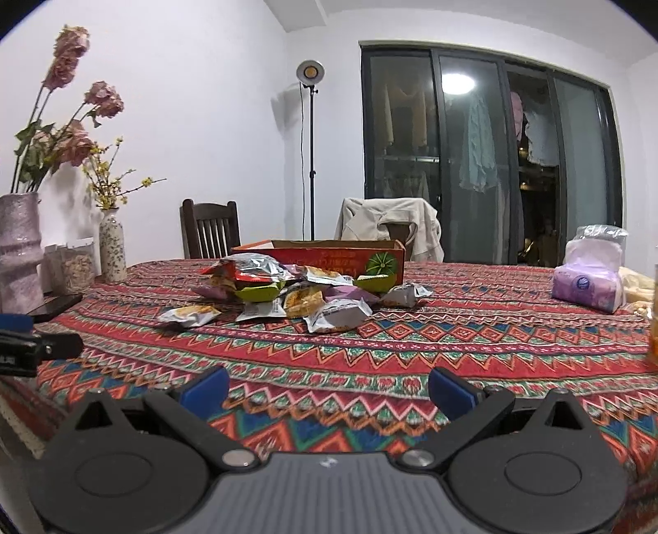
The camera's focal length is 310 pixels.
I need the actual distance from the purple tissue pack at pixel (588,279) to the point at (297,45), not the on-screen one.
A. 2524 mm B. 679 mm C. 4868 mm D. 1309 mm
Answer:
A
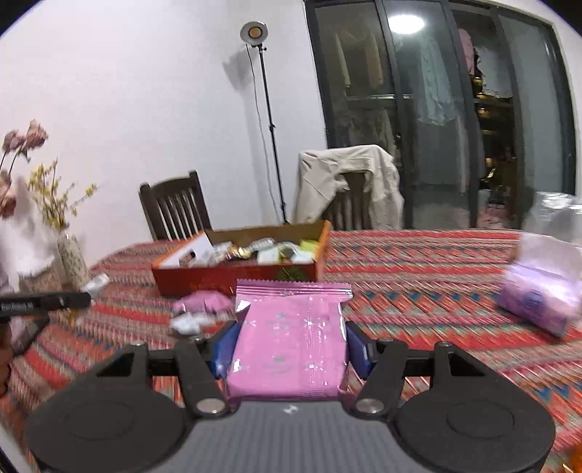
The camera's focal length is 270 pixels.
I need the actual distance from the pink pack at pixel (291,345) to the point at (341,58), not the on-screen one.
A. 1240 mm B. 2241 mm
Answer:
B
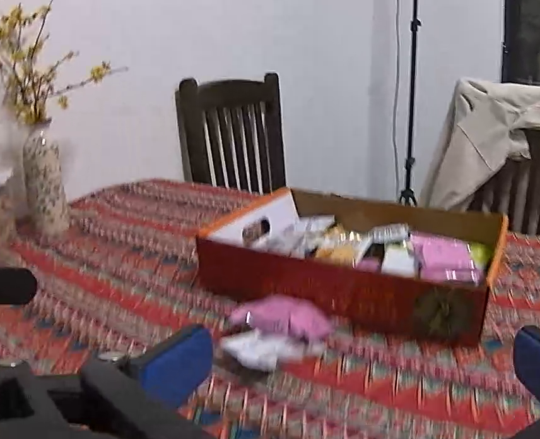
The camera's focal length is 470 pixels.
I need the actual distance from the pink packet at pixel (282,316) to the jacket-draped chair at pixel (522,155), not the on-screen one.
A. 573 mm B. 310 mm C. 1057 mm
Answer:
C
